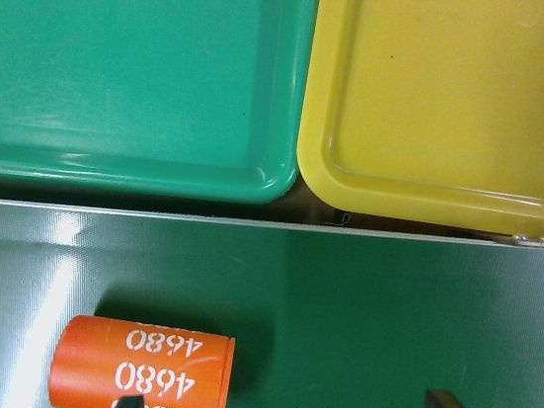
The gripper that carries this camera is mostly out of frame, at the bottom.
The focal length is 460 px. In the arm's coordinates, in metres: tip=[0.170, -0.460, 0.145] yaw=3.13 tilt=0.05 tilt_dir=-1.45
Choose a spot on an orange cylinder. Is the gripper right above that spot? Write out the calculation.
Orange cylinder: at (109, 360)
Spot straight below the gripper: (272, 338)
Gap right in the picture ≈ -0.076 m
Gap up in the picture ≈ -0.001 m
Picture right, in the arm's axes = (cos(yaw), sin(yaw)) = (cos(3.13), sin(3.13)) = (-1.000, 0.012)
Picture up, in the arm's axes = (-sin(yaw), cos(yaw)) = (-0.012, -1.000)
Move = gap right * picture right + gap up * picture up = -0.076 * (-1.000, 0.012) + (-0.001) * (-0.012, -1.000) = (0.076, 0.000) m
Goal = tip + move = (0.170, -0.460) + (0.076, 0.000) = (0.246, -0.460) m
Length of the move = sqrt(0.076^2 + 0.000^2) = 0.076 m
Lined up (within 0.02 m)? 0.076 >= 0.02, so no
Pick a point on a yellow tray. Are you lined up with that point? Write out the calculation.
Yellow tray: at (430, 122)
Spot straight below the gripper: (272, 338)
Gap right in the picture ≈ 0.107 m
Gap up in the picture ≈ 0.119 m
Picture right, in the arm's axes = (cos(yaw), sin(yaw)) = (cos(3.13), sin(3.13)) = (-1.000, 0.012)
Picture up, in the arm's axes = (-sin(yaw), cos(yaw)) = (-0.012, -1.000)
Move = gap right * picture right + gap up * picture up = 0.107 * (-1.000, 0.012) + 0.119 * (-0.012, -1.000) = (-0.108, -0.118) m
Goal = tip + move = (0.170, -0.460) + (-0.108, -0.118) = (0.062, -0.578) m
Length of the move = sqrt((-0.108)^2 + (-0.118)^2) = 0.160 m
Lined up (within 0.02 m)? 0.160 >= 0.02, so no
